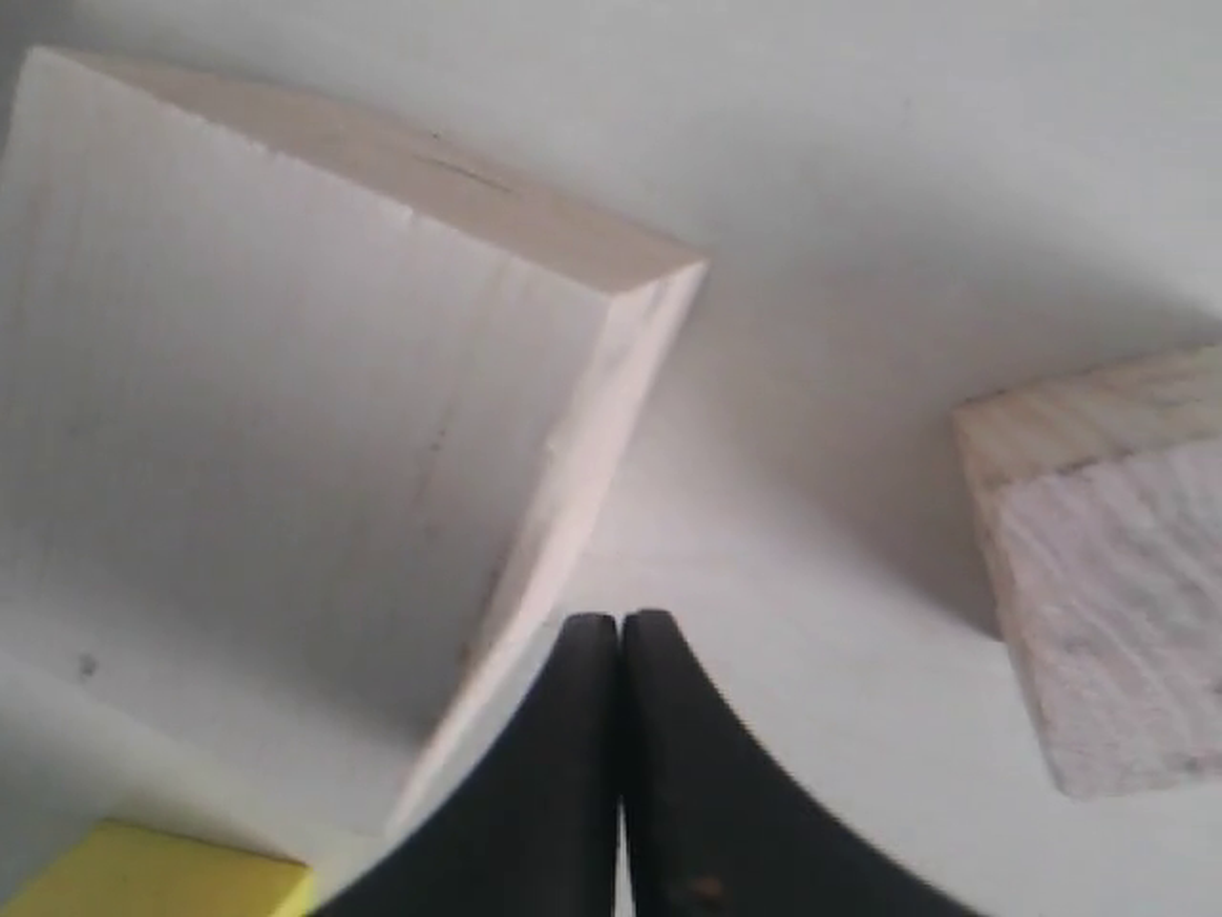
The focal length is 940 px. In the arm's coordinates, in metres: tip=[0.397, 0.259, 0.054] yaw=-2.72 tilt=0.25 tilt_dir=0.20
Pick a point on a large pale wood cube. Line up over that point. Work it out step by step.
Large pale wood cube: pixel (1096, 467)
Spot straight below the gripper: (698, 484)
Gap right in the picture ≈ 0.057 m
Gap up in the picture ≈ 0.027 m
Picture right, in the arm's axes = (cos(yaw), sin(yaw)) = (cos(-2.72), sin(-2.72)) = (-0.912, -0.409)
Picture up, in the arm's axes = (-sin(yaw), cos(yaw)) = (0.409, -0.912)
Move = gap right × picture right + gap up × picture up = 0.057 × (-0.912, -0.409) + 0.027 × (0.409, -0.912) = (-0.041, -0.048) m
Goal = tip + move = (0.397, 0.259) + (-0.041, -0.048) = (0.356, 0.211) m
Distance to move = √((-0.041)² + (-0.048)²) = 0.063 m
Lined up to begin with (within 0.02 m)? 0.063 ≥ 0.02, so no
